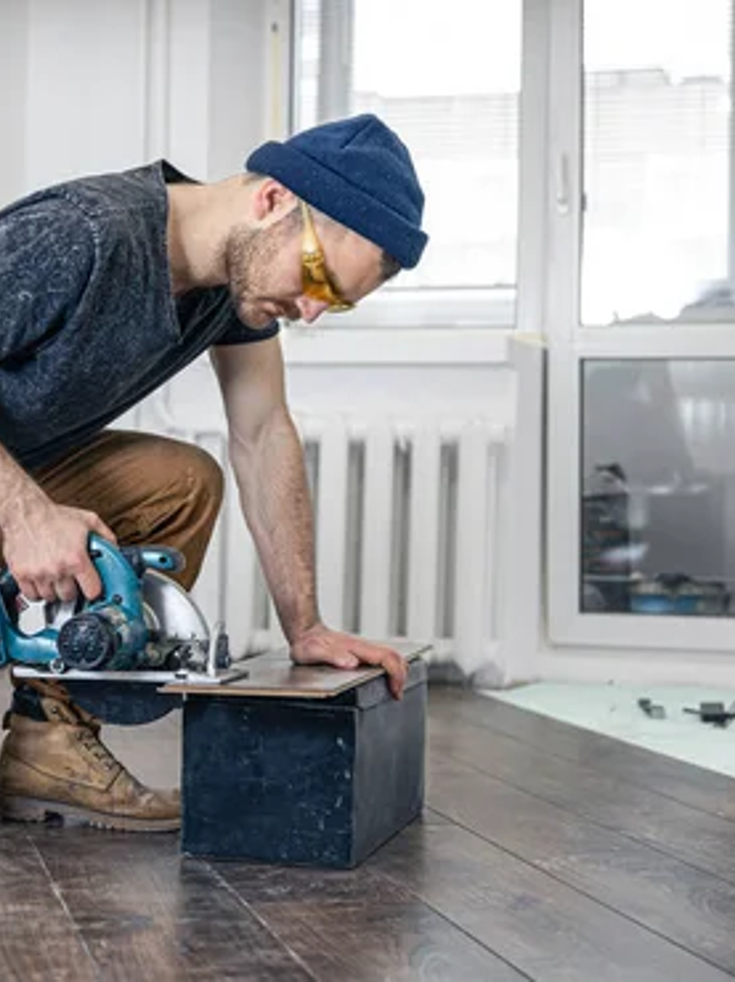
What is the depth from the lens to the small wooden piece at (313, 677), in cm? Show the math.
Edges: (161, 689), (424, 664)
Actual size parallel to the image plane: about 31.7 cm
Apparent size = sqrt((424 - 161)^2 + (689 - 664)^2) = 264 px
Focal length: about 1580 px
Distance = focal length * actual size / apparent size = 1580 * 31.7 / 264 = 189.7 cm
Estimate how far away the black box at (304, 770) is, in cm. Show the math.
Edges: (181, 756), (425, 756)
Actual size parallel to the image plane: about 29.8 cm
Apparent size = 425 - 181 = 244 px
Distance = focal length * actual size / apparent size = 1580 * 29.8 / 244 = 193.0 cm
